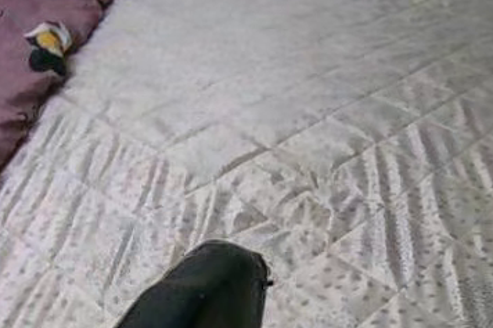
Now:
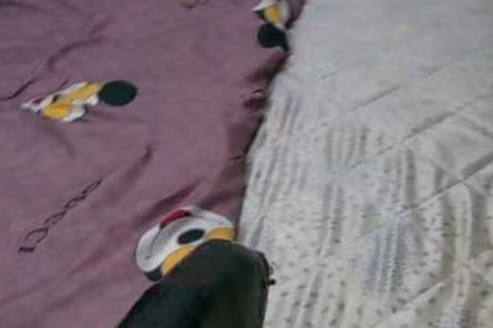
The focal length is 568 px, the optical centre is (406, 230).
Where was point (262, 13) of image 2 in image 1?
[35, 39]
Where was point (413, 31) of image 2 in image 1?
[199, 49]
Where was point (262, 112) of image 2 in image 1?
[25, 133]
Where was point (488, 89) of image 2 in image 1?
[257, 97]
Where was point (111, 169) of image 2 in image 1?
out of view
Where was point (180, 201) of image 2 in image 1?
out of view
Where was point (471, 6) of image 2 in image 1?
[261, 24]
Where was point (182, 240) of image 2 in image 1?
out of view
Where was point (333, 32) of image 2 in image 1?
[118, 55]
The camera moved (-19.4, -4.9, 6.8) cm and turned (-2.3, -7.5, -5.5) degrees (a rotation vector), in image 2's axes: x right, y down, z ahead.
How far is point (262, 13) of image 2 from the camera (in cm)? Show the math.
Match in image 1: (35, 39)
Lens distortion: small
Corrected for the turn = (35, 39) rotated by (2.3, 7.5, 5.5) degrees = (148, -2)
Disparity in x = 148 - 262 = -114 px
Pixels from centre = 148 - 406 = -258 px
Depth = (focal length * move right - pixels from centre * move ahead) / disparity = (568 * (-19.4) - (-258) * 6.8) / (-114) = (-11019.2 - (-1754.4)) / (-114) = -9264.8 / (-114) = 81.3 cm
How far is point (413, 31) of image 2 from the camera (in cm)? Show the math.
Match in image 1: (199, 49)
Lens distortion: small
Corrected for the turn = (199, 49) rotated by (2.3, 7.5, 5.5) degrees = (296, 15)
Disparity in x = 296 - 413 = -117 px
Pixels from centre = 296 - 406 = -110 px
Depth = (focal length * move right - pixels from centre * move ahead) / disparity = (568 * (-19.4) - (-110) * 6.8) / (-117) = (-11019.2 - (-748)) / (-117) = -10271.2 / (-117) = 87.8 cm
